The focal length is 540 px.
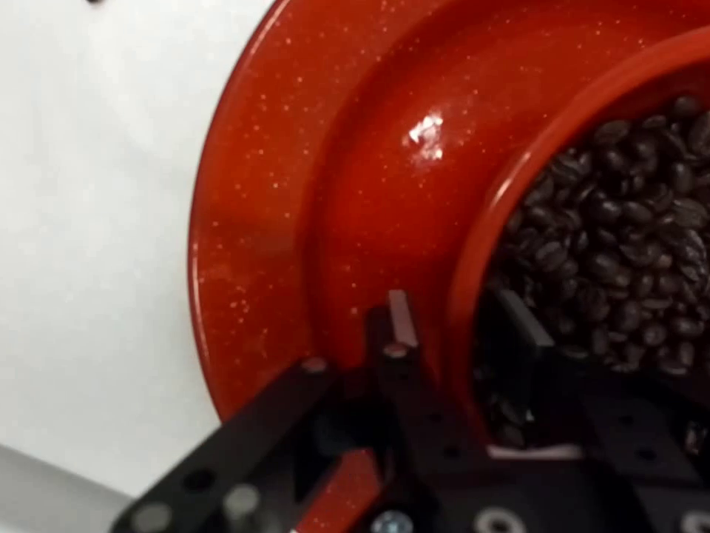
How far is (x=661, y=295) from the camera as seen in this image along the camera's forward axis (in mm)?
174

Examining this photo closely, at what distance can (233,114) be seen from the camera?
0.149 meters

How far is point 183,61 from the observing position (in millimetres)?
176

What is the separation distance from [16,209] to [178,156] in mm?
56

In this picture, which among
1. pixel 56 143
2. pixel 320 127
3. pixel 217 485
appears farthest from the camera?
pixel 56 143

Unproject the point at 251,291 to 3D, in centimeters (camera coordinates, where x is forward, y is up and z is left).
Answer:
(16.3, -0.7, 3.1)

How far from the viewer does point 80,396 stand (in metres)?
0.190

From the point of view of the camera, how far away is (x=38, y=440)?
0.191m

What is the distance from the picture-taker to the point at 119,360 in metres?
0.189

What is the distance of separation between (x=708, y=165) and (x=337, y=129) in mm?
118

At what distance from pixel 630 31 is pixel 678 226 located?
64 mm

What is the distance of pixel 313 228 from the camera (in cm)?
16.9

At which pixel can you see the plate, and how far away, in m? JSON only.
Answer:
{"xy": [257, 215], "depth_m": 0.158}

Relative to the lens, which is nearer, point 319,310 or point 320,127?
point 320,127

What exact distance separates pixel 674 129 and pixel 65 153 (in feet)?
0.640

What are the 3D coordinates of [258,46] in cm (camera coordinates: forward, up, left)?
(14.6, 5.9, 2.6)

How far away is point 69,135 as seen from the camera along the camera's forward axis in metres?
0.176

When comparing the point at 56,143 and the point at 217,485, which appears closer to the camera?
the point at 217,485
